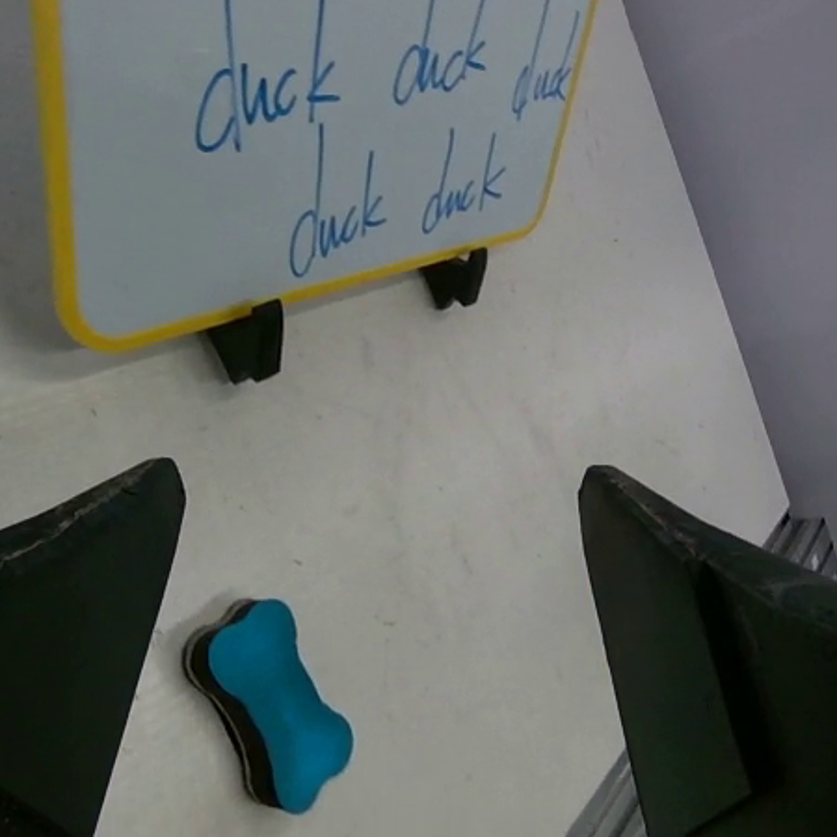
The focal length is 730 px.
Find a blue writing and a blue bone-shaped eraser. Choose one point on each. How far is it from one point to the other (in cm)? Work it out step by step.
Blue writing: pixel (423, 73), depth ≈ 30.1 cm
Blue bone-shaped eraser: pixel (294, 743), depth ≈ 25.7 cm
Difference in the image plane ≈ 26.0 cm
Depth difference = 30.1 − 25.7 = 4.4 cm
Straight-line distance = √(difference in the image plane² + depth difference²) = √(26.0² + 4.4²) = 26.4 cm
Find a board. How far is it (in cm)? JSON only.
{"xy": [281, 121], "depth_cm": 25.4}
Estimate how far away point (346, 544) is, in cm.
32.0
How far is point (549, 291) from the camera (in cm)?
48.9
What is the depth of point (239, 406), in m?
0.30
